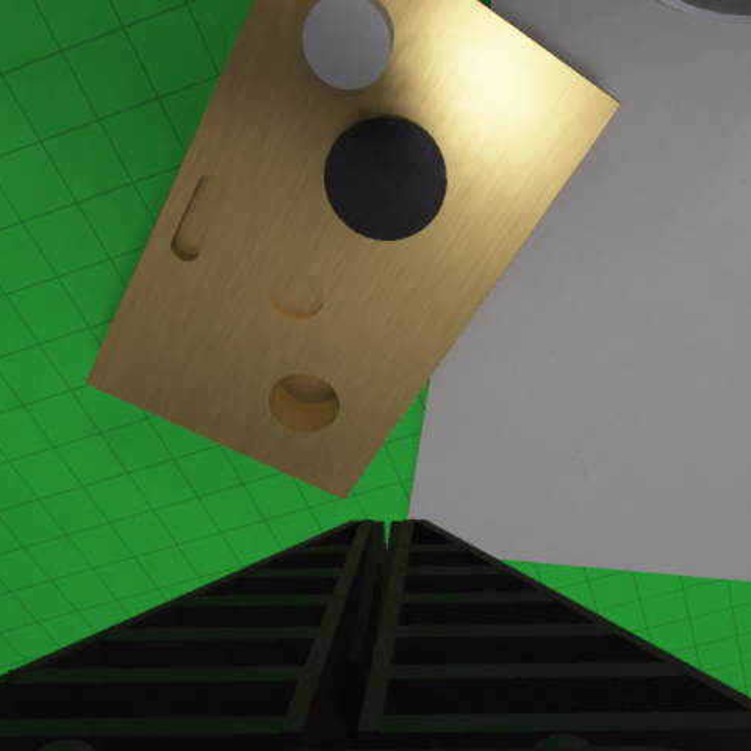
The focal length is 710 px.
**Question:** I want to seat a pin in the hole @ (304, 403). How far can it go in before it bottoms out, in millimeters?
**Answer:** 23 mm

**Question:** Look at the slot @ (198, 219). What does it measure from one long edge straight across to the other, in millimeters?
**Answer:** 10 mm

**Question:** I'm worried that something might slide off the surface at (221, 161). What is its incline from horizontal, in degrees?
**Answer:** 0 degrees

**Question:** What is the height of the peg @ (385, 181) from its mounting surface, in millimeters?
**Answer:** 6 mm

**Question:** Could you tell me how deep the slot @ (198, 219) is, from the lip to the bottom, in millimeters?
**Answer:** 7 mm

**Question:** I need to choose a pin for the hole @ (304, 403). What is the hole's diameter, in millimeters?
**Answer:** 28 mm

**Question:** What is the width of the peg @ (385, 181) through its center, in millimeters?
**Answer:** 42 mm

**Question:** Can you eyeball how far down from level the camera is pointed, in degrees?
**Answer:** 60 degrees

